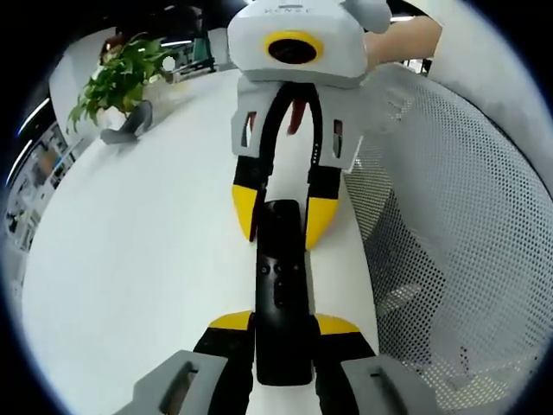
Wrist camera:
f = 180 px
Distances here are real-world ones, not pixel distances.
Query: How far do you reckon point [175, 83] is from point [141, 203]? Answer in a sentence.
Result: Point [175, 83] and point [141, 203] are 20.9 inches apart.
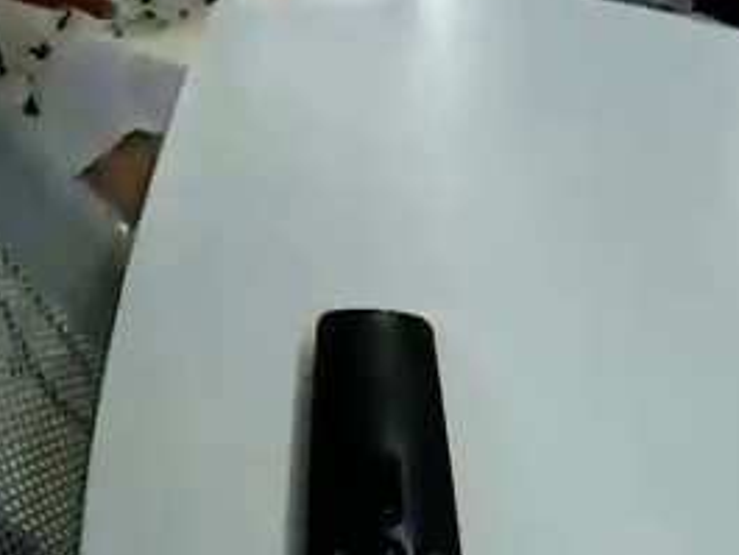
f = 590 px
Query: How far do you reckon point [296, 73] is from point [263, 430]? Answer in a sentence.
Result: Point [296, 73] and point [263, 430] are 12.3 inches apart.
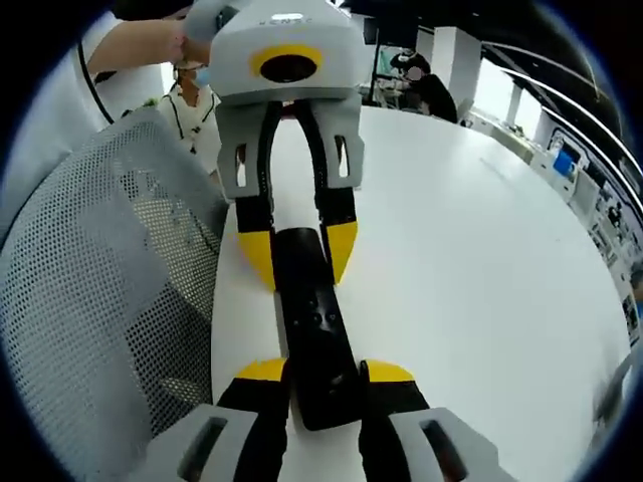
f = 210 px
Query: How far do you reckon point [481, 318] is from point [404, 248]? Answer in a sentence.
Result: Point [481, 318] and point [404, 248] are 3.9 inches apart.
